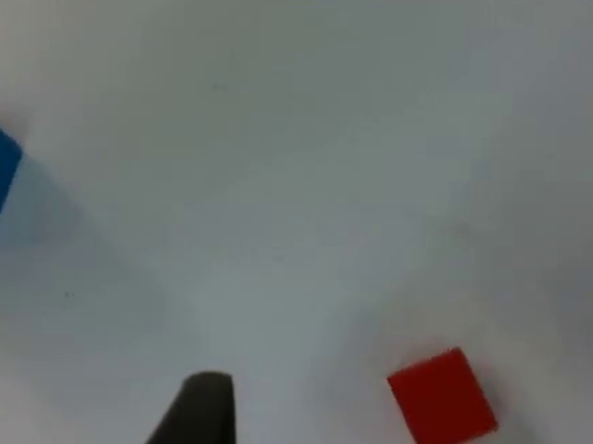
Q1. Which of the two, the surface at column 589, row 319 or the surface at column 235, row 15, is further from the camera?
A1. Looks like the surface at column 235, row 15.

Q2. Estimate the distance that separates the surface at column 235, row 15 and the surface at column 498, row 99. I need it in millimetres.
A2. Roughly 127 mm.

Q3. Give me the range from the camera to the surface at column 498, row 99. I need it in millimetres.
A3. 366 mm from the camera.

Q4. What distance is there between the surface at column 308, row 85 and the surface at column 589, row 319? I need it in millimetres.
A4. Roughly 154 mm in a straight line.

